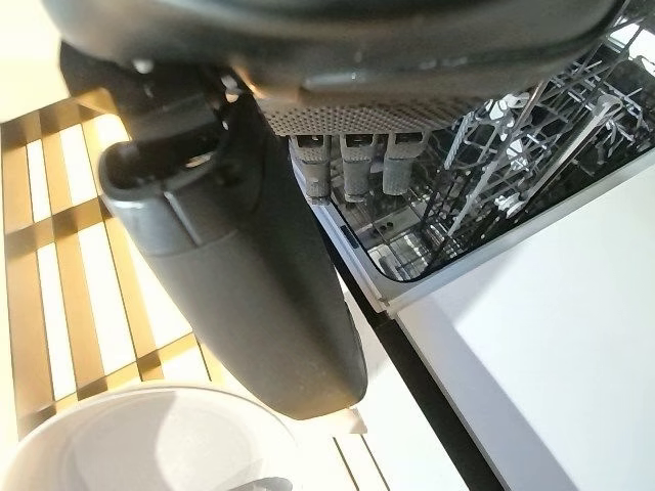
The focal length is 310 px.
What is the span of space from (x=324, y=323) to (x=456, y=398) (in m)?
0.247

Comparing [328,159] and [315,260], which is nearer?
[315,260]

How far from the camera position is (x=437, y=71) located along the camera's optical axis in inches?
1.96

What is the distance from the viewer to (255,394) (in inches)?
3.66

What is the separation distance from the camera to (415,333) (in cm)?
30.6

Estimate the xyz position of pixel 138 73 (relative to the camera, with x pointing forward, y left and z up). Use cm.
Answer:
(4.6, 2.8, 2.7)

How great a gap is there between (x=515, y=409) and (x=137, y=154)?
0.326m

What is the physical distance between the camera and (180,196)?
0.050 meters

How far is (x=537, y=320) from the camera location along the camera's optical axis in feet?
1.019

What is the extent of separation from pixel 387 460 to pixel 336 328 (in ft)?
0.675

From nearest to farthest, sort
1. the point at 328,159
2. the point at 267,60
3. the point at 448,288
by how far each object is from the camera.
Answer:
the point at 267,60
the point at 328,159
the point at 448,288

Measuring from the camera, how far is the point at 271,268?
6.3cm

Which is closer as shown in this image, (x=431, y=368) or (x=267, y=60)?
(x=267, y=60)

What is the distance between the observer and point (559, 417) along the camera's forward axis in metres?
0.262

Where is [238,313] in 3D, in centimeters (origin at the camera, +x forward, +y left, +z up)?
(6.8, 1.9, -1.3)

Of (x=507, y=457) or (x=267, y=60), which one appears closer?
(x=267, y=60)

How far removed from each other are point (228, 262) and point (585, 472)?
13.02 inches

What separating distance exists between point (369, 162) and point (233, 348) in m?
0.104

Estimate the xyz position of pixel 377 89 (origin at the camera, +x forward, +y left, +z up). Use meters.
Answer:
(0.053, -0.009, 0.028)

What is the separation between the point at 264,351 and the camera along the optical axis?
0.078m

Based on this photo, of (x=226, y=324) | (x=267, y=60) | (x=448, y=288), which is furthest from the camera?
(x=448, y=288)

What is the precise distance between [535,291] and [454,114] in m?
0.332

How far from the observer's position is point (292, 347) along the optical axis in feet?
0.263
